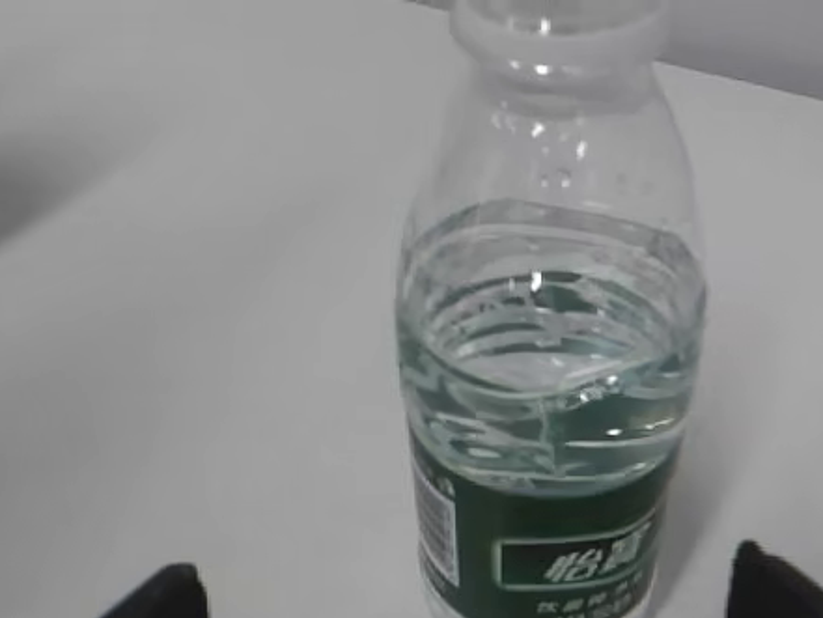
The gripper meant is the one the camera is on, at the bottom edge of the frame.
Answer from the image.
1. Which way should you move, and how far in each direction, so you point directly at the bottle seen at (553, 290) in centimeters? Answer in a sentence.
1.5 cm to the right and 2.7 cm up should do it.
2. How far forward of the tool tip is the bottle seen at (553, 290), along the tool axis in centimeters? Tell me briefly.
It's 5.3 cm.
